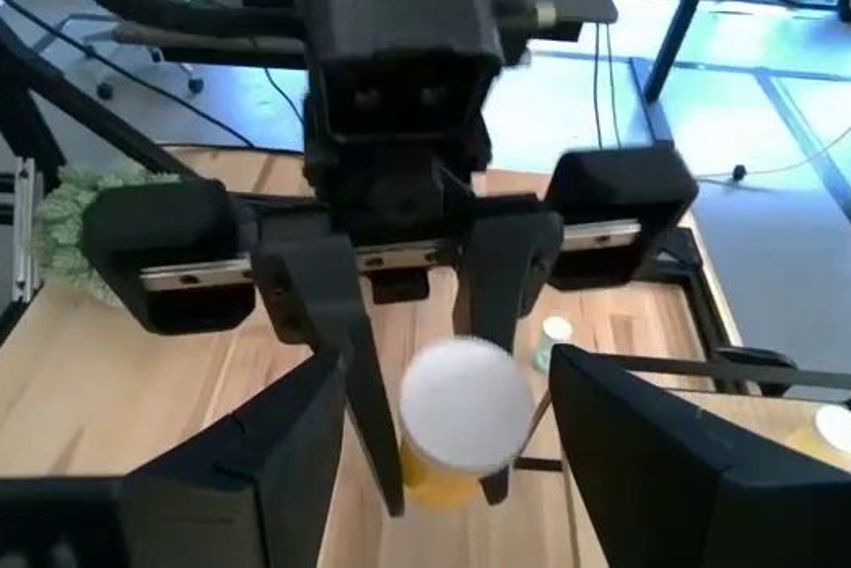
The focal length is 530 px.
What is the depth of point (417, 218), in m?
0.167
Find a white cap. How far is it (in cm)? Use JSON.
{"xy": [466, 394], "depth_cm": 13.2}
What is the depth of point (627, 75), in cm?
261.0
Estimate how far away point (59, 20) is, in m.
2.798
